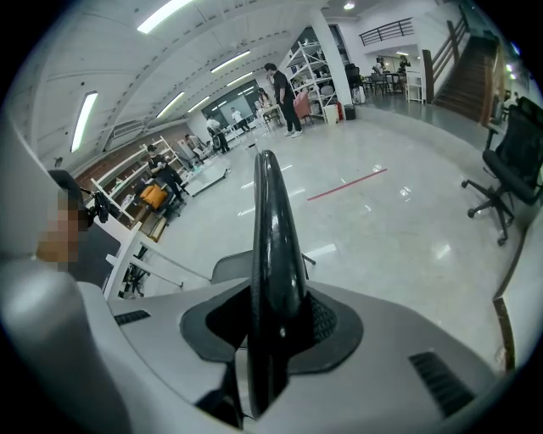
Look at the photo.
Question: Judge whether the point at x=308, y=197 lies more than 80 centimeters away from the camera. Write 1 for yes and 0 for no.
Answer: 1

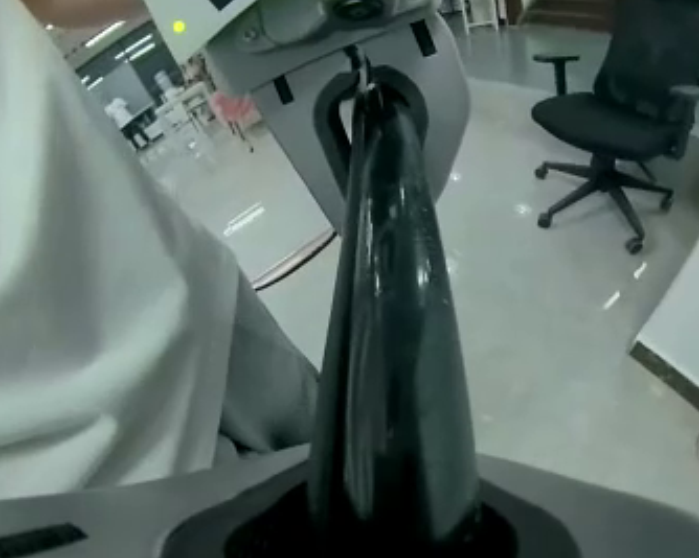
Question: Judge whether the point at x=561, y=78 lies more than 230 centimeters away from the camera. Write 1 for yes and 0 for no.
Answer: 0

